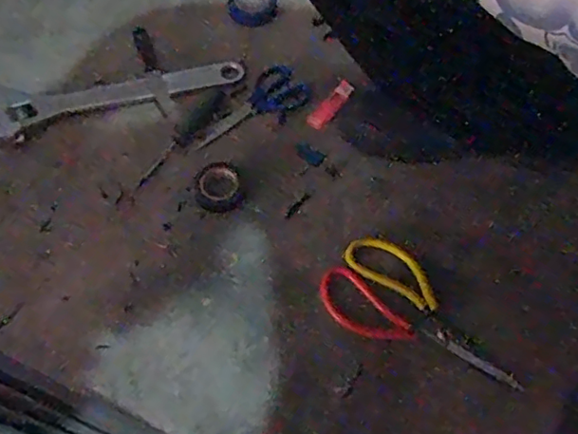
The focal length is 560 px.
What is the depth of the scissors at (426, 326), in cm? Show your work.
Opposite edges: (326, 311), (514, 376)
True size across the line of sight ≈ 19.9 cm
Size in the image = √((514 - 326)² + (376 - 311)²) = 199 px
Depth = focal length × true size / size in the image = 560 × 19.9 / 199 = 56.0 cm
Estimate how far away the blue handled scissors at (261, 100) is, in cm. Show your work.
Opposite edges: (197, 148), (304, 83)
True size across the line of sight ≈ 15.5 cm
Size in the image = √((304 - 197)² + (148 - 83)²) = 125 px
Depth = focal length × true size / size in the image = 560 × 15.5 / 125 = 69.4 cm
